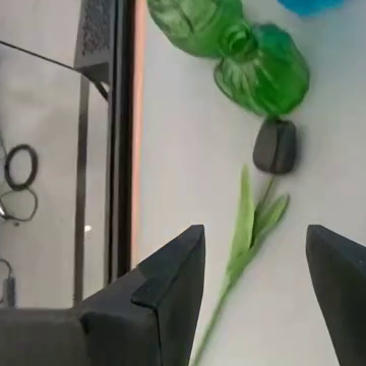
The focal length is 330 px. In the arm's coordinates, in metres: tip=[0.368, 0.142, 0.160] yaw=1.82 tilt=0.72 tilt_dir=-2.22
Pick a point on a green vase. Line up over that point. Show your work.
Green vase: at (260, 62)
Where the gripper would land: (347, 247)
Error right in the picture ≈ -0.041 m
Error up in the picture ≈ 0.132 m
Picture right, in the arm's axes = (cos(yaw), sin(yaw)) = (cos(1.82), sin(1.82)) = (-0.247, 0.969)
Picture up, in the arm's axes = (-sin(yaw), cos(yaw)) = (-0.969, -0.247)
Move = error right · picture right + error up · picture up = -0.041 · (-0.247, 0.969) + 0.132 · (-0.969, -0.247) = (-0.118, -0.072) m
New position = tip + move = (0.368, 0.142) + (-0.118, -0.072) = (0.250, 0.070) m
Distance to move = √((-0.118)² + (-0.072)²) = 0.138 m
Already lined up (within 0.02 m)? 0.138 ≥ 0.02, so no
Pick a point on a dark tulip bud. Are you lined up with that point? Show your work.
Dark tulip bud: at (275, 145)
Where the gripper would land: (347, 247)
Error right in the picture ≈ -0.042 m
Error up in the picture ≈ 0.078 m
Picture right, in the arm's axes = (cos(yaw), sin(yaw)) = (cos(1.82), sin(1.82)) = (-0.247, 0.969)
Picture up, in the arm's axes = (-sin(yaw), cos(yaw)) = (-0.969, -0.247)
Move = error right · picture right + error up · picture up = -0.042 · (-0.247, 0.969) + 0.078 · (-0.969, -0.247) = (-0.065, -0.060) m
New position = tip + move = (0.368, 0.142) + (-0.065, -0.060) = (0.303, 0.082) m
Distance to move = √((-0.065)² + (-0.060)²) = 0.088 m
Lined up (within 0.02 m)? 0.088 ≥ 0.02, so no
